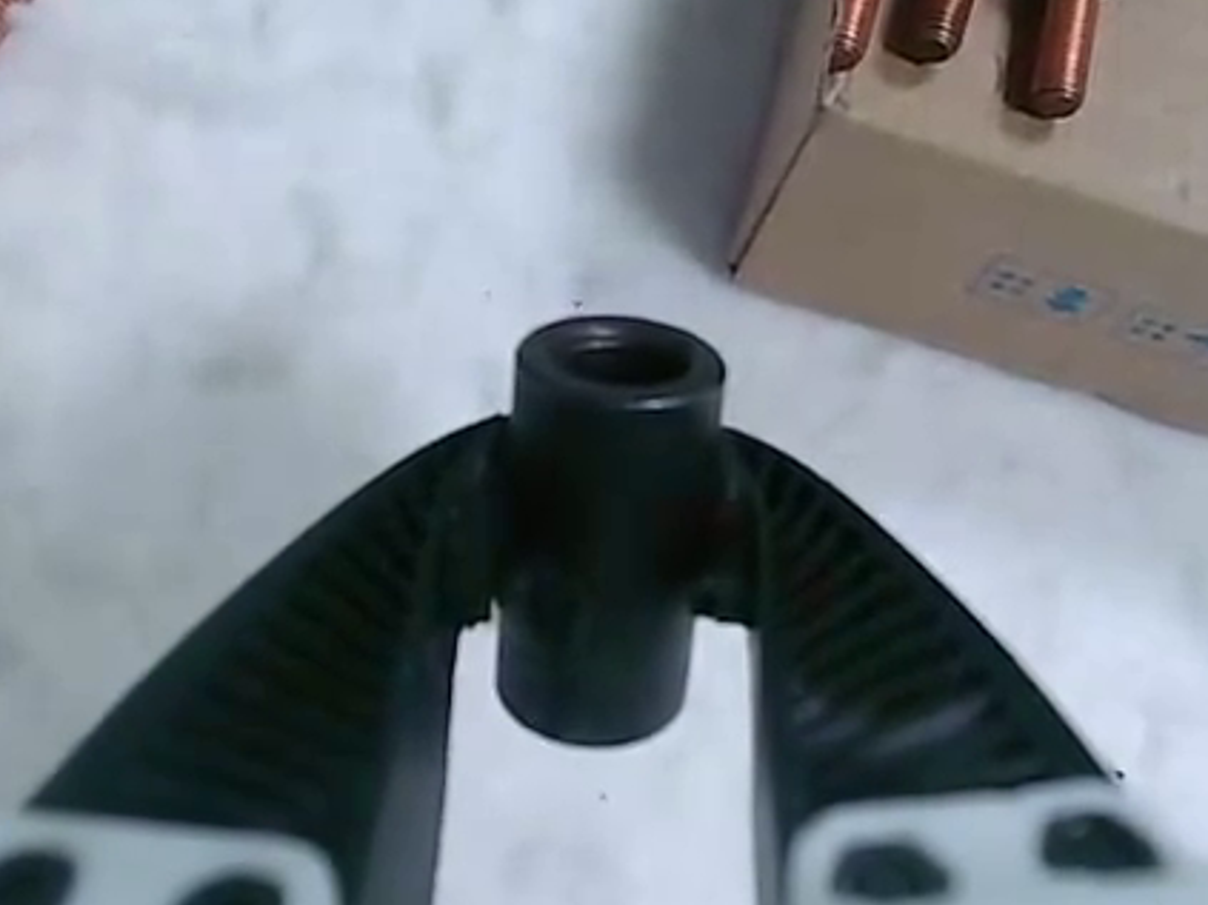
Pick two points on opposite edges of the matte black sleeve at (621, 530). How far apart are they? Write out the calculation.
Actual size ~ 4.3 cm
Edges: (612, 747), (631, 317)
Size in pixels = sqrt((631 - 612)**2 + (747 - 317)**2) = 430 px
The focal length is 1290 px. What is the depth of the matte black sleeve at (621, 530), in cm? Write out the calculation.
Depth = focal length * actual size / size in pixels = 1290 * 4.3 / 430 = 12.9 cm
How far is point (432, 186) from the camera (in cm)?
20.9
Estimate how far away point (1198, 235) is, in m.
0.17
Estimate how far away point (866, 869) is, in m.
0.08
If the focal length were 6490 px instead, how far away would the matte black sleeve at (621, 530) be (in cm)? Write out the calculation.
Depth = focal length * actual size / size in pixels = 6490 * 4.3 / 430 = 64.9 cm
